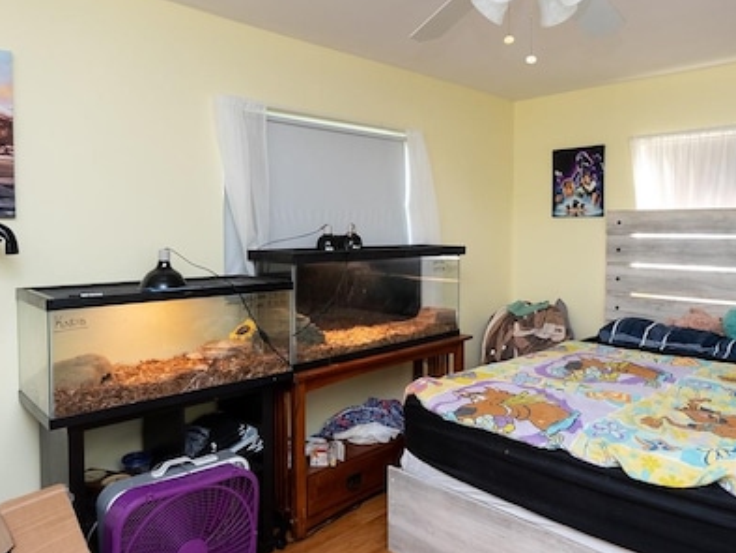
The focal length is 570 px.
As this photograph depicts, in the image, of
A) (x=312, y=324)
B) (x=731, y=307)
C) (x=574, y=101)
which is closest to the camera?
(x=312, y=324)

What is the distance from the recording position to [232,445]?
258 cm

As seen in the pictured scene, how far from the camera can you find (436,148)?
12.7 ft

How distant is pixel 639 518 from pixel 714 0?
2.18 metres

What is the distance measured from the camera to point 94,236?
251 cm

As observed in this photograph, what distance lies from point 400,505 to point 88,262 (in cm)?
167

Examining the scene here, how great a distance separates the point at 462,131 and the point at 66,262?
2.67 meters

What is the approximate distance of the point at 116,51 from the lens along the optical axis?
8.25 ft

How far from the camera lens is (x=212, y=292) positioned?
2389mm

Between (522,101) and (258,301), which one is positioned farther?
(522,101)

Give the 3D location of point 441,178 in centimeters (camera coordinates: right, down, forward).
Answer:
(52, -69, 393)

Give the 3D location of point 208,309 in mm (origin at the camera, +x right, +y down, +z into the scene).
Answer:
(-654, 131, 2451)

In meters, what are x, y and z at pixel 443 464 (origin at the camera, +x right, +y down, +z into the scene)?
(0.31, 0.76, 2.33)

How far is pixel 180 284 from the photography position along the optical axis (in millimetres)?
2340

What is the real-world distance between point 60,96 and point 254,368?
1.36 meters

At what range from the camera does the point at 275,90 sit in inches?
119

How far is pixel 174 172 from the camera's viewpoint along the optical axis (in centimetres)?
272

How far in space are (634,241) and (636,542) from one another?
2422 mm

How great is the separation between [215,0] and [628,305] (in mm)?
3084

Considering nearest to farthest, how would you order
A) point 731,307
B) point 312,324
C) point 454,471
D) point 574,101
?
point 454,471 < point 312,324 < point 731,307 < point 574,101

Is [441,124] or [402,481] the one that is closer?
[402,481]

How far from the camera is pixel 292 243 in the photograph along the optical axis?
3.16m
